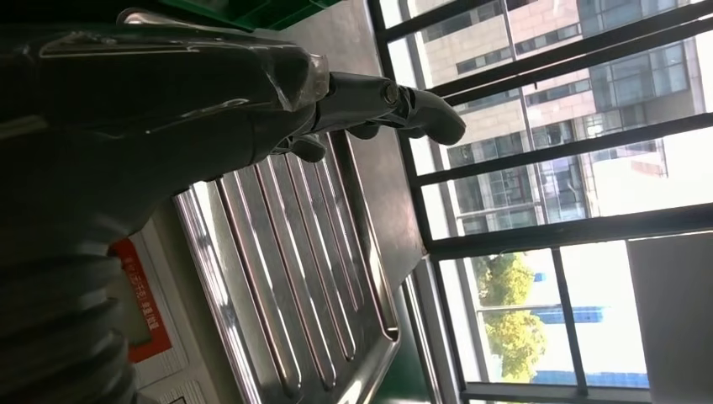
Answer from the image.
What depth would a depth sensor at the camera report for the spot at pixel x=592, y=281?
Approx. 262 centimetres.
Calculate the distance from the spot at pixel x=657, y=231 to the spot at pixel x=678, y=208.
Approx. 19 centimetres.
Tell me how far into the scene the spot at pixel x=636, y=138 sits, measured from the camera.
Approx. 239 centimetres.
From this vantage point, how far off is the spot at pixel x=678, y=208?
Approx. 233 centimetres.
Say the depth of the spot at pixel x=673, y=115.
Approx. 229 centimetres.
